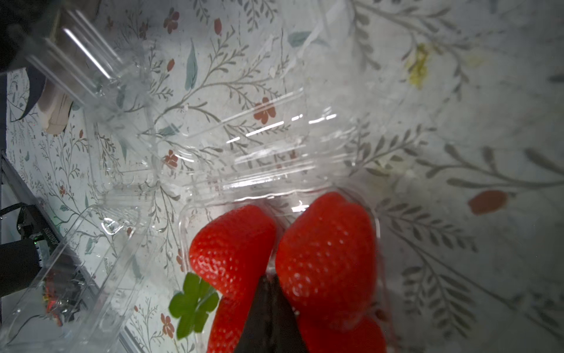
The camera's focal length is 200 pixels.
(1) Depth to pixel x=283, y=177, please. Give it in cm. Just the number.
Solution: 11.0
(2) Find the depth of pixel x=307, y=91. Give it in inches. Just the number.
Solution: 4.0
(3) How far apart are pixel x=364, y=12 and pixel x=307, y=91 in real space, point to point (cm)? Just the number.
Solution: 3.8
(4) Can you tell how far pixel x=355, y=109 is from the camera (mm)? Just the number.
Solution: 91
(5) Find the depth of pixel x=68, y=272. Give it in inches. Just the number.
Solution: 10.2
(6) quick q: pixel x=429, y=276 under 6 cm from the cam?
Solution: no
